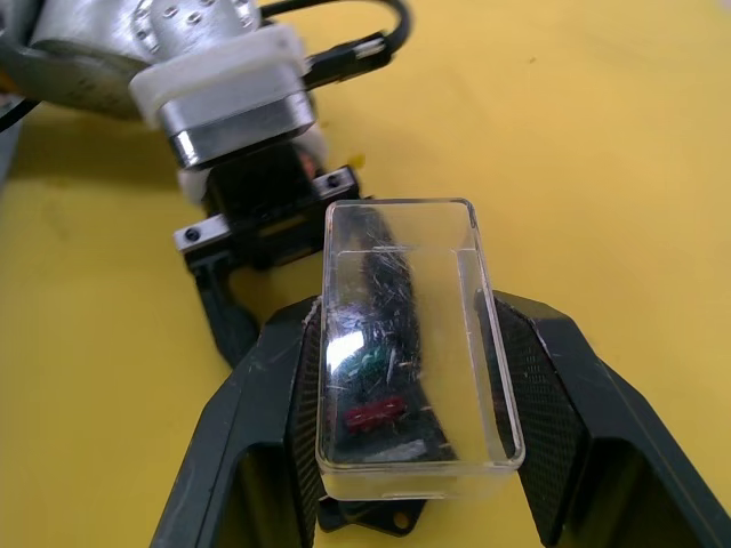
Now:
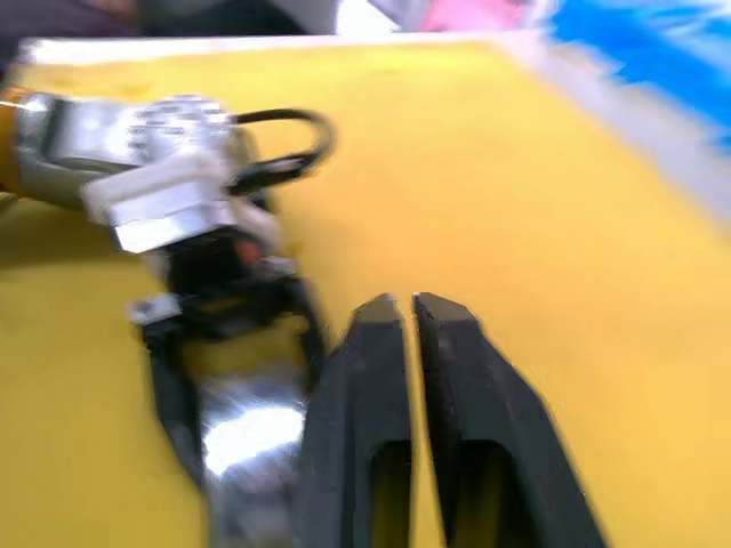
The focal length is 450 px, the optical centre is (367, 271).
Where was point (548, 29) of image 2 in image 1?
out of view
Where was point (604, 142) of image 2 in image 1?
out of view
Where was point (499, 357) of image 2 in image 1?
on the gripper
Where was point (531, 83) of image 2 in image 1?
out of view
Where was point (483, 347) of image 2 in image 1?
on the gripper
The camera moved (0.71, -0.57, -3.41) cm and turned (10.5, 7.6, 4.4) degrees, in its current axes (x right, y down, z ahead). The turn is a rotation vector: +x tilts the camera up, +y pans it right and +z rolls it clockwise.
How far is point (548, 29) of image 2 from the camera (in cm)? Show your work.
Same point in image 1: out of view, so can't triangulate
Depth by eye ≈ 53.9 cm
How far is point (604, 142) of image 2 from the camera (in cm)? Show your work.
Same point in image 1: out of view, so can't triangulate
Depth by eye ≈ 45.3 cm
